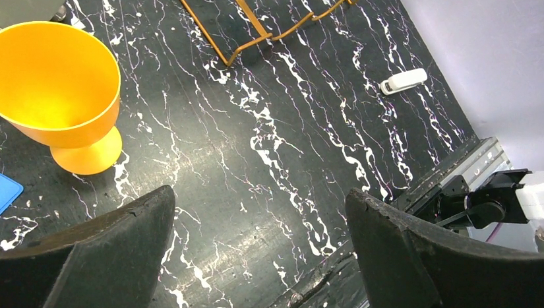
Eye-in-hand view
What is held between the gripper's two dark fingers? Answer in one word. Nothing
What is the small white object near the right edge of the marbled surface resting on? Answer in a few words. The black marbled surface
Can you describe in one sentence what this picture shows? Two dark gripper fingers reach over a black surface with white marbling, with an orange cup on a footed base at the left, a bent orange frame at the top, a small white item, and some machinery at the right.
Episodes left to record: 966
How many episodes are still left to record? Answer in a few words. 966 episodes
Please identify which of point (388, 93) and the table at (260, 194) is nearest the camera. table at (260, 194)
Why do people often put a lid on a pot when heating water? A lid keeps the heat in, so the water boils sooner.
